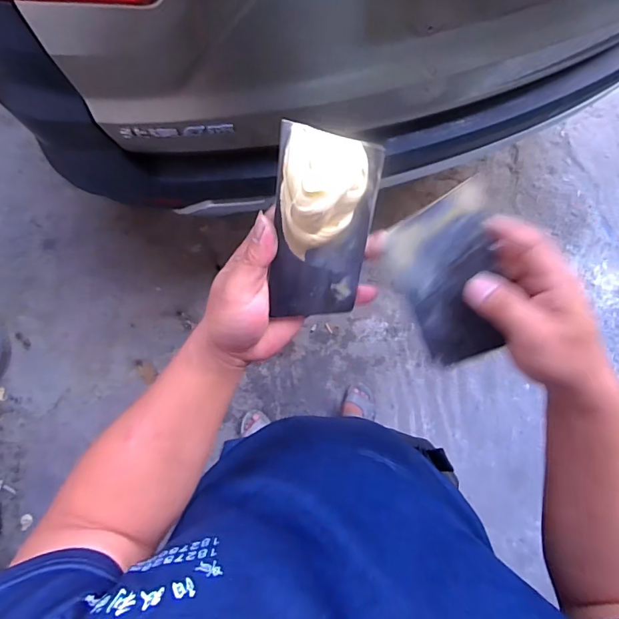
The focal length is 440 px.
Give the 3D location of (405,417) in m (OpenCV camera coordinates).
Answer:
(0.306, 0.344, 1.401)

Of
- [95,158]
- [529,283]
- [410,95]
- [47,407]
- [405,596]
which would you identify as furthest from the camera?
[47,407]

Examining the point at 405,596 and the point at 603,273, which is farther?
the point at 603,273

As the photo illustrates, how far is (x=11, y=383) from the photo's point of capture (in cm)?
142.5

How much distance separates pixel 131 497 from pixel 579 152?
1.89 m

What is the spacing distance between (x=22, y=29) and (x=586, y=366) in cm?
71.1

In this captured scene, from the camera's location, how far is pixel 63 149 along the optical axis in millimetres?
901

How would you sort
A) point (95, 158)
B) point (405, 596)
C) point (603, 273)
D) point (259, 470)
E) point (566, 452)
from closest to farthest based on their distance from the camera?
point (405, 596) < point (566, 452) < point (259, 470) < point (95, 158) < point (603, 273)

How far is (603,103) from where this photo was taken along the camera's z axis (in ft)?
5.58

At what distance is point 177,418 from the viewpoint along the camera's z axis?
1.152ft

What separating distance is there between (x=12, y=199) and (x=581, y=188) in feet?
6.52

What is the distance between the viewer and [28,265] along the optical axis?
59.29 inches

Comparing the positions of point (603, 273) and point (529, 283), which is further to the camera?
point (603, 273)

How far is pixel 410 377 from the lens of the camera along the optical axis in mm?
1492

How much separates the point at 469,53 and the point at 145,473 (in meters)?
0.75

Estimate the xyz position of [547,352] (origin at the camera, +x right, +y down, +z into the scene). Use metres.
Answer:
(0.163, 0.029, 0.303)

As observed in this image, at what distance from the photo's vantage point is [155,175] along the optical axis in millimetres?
830

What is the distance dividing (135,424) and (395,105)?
2.262ft

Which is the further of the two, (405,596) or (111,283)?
(111,283)

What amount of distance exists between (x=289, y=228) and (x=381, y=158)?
0.08m

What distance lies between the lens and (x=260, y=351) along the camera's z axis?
0.35m

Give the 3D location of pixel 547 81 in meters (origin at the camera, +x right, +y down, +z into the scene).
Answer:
(0.483, -0.461, 0.894)

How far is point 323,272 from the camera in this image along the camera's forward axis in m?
0.33
